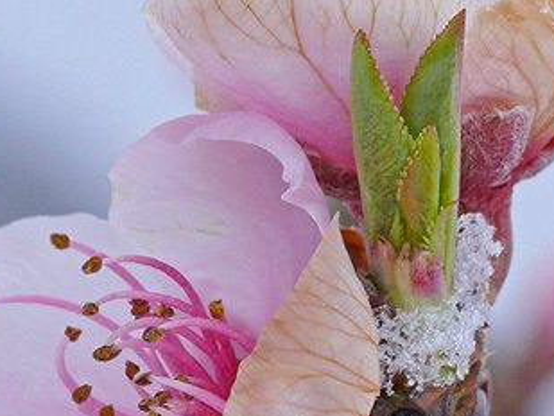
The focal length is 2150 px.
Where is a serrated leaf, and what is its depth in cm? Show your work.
Pixel: (445, 121)
Edges: (445, 27), (449, 286)
Size in the image = sqrt((449 - 445)**2 + (286 - 27)**2) = 259 px
Actual size ~ 1.2 cm
Depth = focal length * actual size / size in the image = 2150 * 1.2 / 259 = 10.0 cm
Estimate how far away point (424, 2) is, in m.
0.10
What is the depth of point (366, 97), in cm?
9.9
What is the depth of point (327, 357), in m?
0.10
